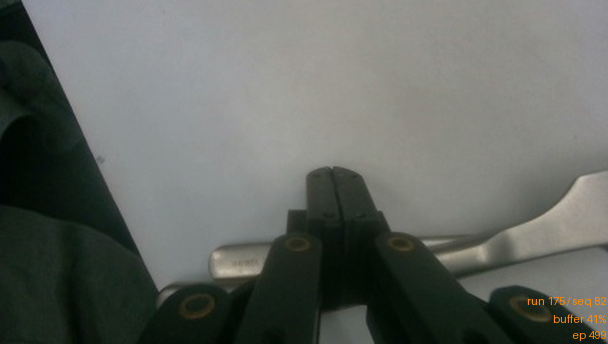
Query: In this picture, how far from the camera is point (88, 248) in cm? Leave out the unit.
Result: 15.8
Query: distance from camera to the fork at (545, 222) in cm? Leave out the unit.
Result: 10.1
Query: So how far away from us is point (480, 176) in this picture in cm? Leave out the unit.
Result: 10.9
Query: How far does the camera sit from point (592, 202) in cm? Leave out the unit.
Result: 10.2
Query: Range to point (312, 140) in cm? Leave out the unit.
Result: 11.1
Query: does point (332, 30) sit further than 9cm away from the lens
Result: yes
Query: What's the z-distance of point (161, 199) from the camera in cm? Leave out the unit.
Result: 11.5
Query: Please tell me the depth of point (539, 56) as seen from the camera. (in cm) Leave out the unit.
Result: 11.2
